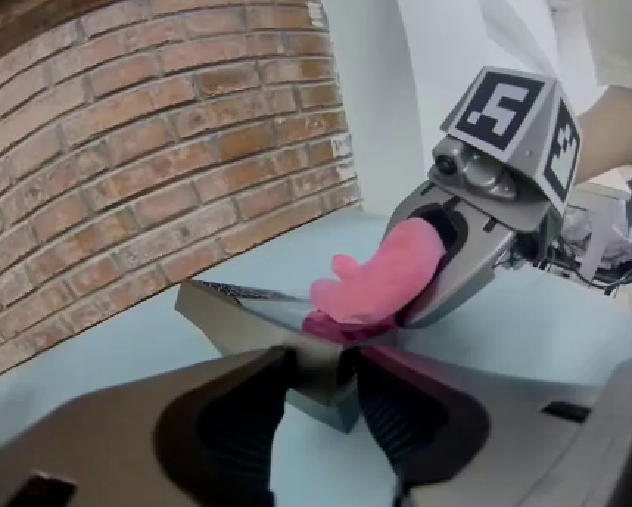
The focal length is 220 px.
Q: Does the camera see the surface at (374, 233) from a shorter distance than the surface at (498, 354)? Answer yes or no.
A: No.
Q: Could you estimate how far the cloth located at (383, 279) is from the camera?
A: Approx. 13.8 cm.
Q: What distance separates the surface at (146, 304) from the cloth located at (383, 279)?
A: Approx. 42.3 cm.
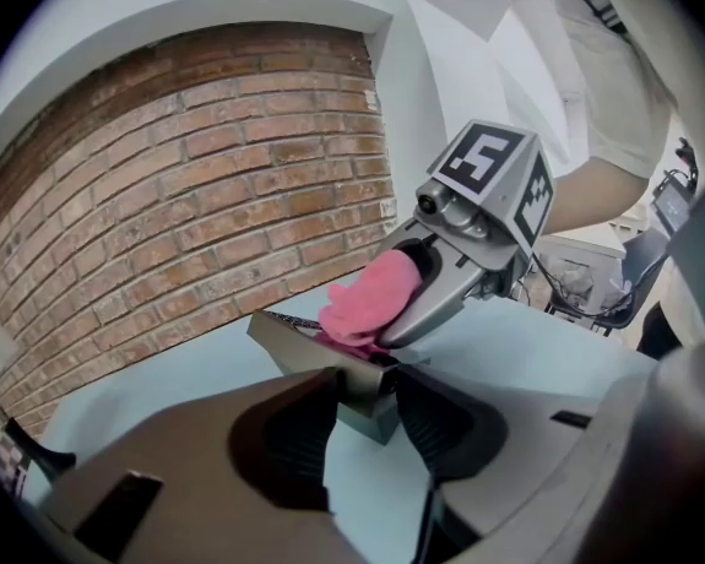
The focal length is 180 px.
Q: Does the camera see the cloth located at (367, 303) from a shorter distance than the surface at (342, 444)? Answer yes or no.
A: Yes.
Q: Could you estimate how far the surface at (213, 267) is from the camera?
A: Approx. 33.5 cm.
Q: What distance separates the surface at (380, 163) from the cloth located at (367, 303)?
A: Approx. 45.8 cm.
